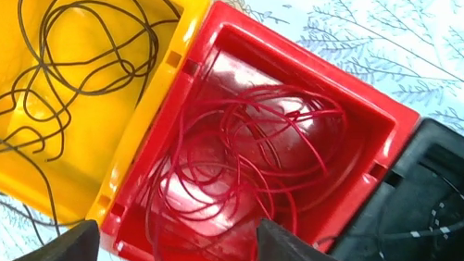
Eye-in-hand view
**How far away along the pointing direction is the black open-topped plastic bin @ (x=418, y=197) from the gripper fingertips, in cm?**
8 cm

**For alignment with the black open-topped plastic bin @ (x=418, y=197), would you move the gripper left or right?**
right

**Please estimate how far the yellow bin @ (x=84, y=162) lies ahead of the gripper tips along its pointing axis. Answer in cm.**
11 cm

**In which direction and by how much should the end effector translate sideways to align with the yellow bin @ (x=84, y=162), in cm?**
left by 7 cm

